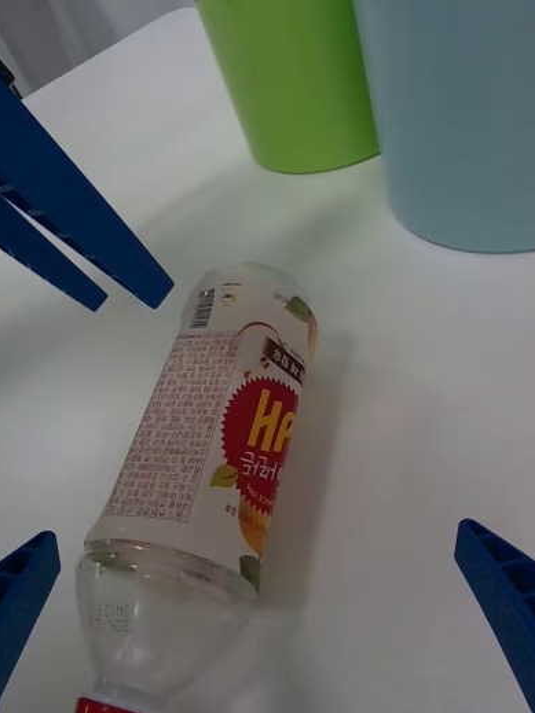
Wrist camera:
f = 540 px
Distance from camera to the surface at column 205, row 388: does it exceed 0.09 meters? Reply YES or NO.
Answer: YES
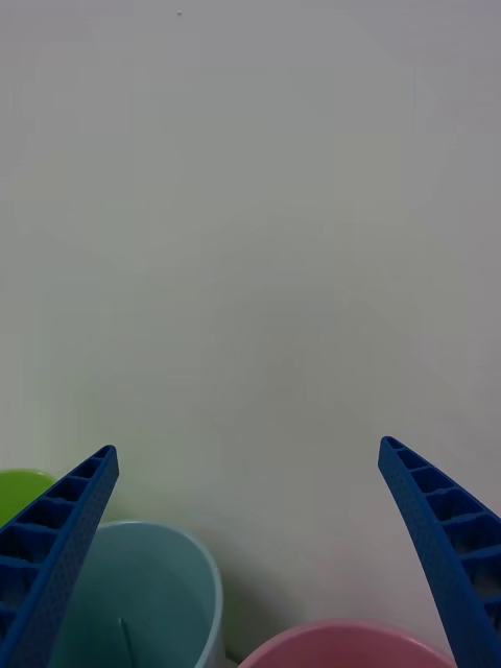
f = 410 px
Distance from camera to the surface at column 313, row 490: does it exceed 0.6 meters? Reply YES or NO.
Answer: NO
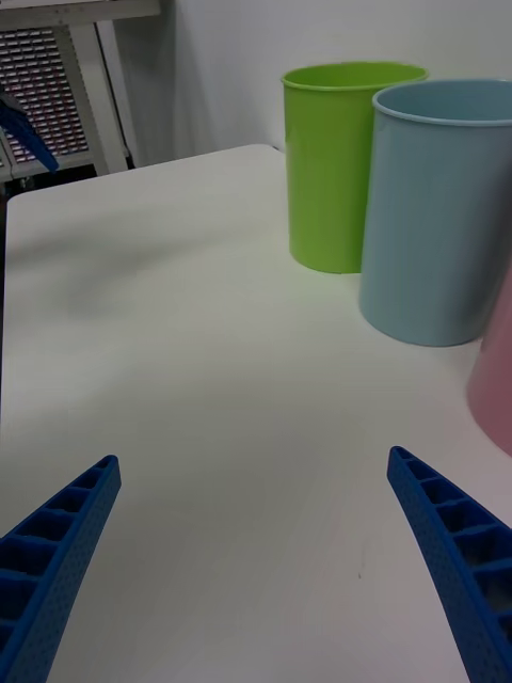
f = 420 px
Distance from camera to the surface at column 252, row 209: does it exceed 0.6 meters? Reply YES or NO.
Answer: YES
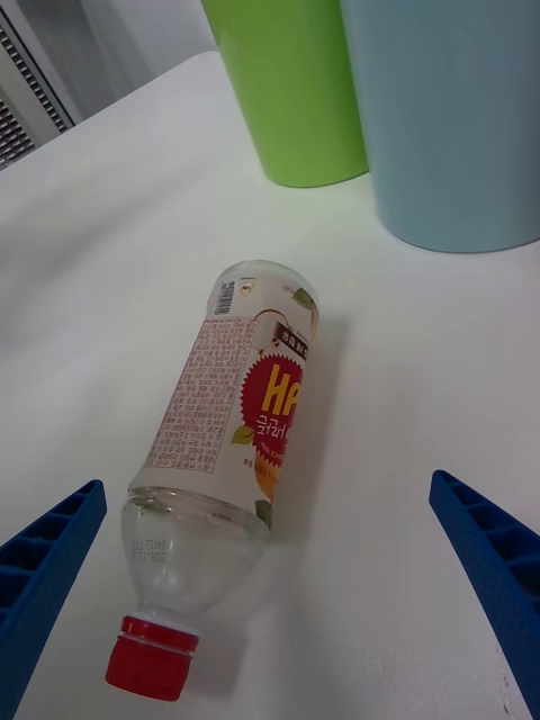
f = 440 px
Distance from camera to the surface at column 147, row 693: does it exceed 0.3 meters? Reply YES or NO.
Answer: NO
